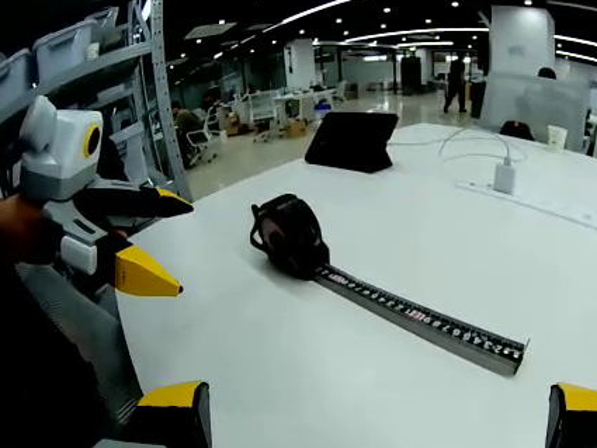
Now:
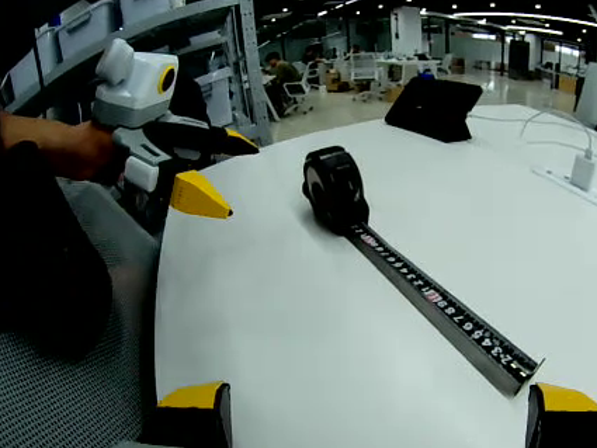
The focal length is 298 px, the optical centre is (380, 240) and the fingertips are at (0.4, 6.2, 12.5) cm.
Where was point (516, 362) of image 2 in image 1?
[508, 348]
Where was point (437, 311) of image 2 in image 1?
[424, 326]
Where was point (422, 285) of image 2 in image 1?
[403, 309]
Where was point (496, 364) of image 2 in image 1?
[491, 355]
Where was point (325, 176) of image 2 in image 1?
[284, 225]
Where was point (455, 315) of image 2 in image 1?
[443, 326]
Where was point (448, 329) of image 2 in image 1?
[439, 338]
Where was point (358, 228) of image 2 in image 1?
[323, 269]
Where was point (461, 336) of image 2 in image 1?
[452, 341]
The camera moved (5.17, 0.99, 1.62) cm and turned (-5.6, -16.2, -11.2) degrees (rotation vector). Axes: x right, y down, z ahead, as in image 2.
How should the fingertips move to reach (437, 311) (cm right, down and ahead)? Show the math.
Same point in image 1: (424, 326)
Lens distortion: small
Without the rotation = (424, 326) rotated by (5.6, 16.2, 11.2) degrees = (497, 316)
Disparity in x = 497 - 437 = 60 px
Pixels from centre = 497 - 380 = 117 px
Depth = (focal length * move right - pixels from centre * move ahead) / disparity = (298 * 5.17 - 117 * 1.62) / 60 = (1540.66 - 189.54) / 60 = 1351.12 / 60 = 22.5 cm
Right of the camera ~ 4.4 cm
Down from the camera ~ 5.5 cm
From the fingertips = (right, down, depth) - fingertips = (4.4, 5.5, 22.5) - (0.4, 6.2, 12.5) = (4.0, -0.7, 10.0) cm
Would closing now pinch that exact spot? no
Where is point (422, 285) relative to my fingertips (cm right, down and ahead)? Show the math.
Same point in image 1: (403, 309)
Lens distortion: small
Without the rotation = (403, 309) rotated by (5.6, 16.2, 11.2) degrees = (478, 294)
Disparity in x = 478 - 422 = 56 px
Pixels from centre = 478 - 380 = 98 px
Depth = (focal length * move right - pixels from centre * move ahead) / disparity = (298 * 5.17 - 98 * 1.62) / 56 = (1540.66 - 158.76) / 56 = 1381.9 / 56 = 24.7 cm
Right of the camera = (x - centre x) * depth / focal length = (422 - 380) * 24.7 / 298 = 3.5 cm
Down from the camera = (y - centre y) * depth / focal length = (285 - 240) * 24.7 / 298 = 3.7 cm
From the fingertips = (right, down, depth) - fingertips = (3.5, 3.7, 24.7) - (0.4, 6.2, 12.5) = (3.1, -2.5, 12.2) cm
Would closing now pinch that exact spot? no
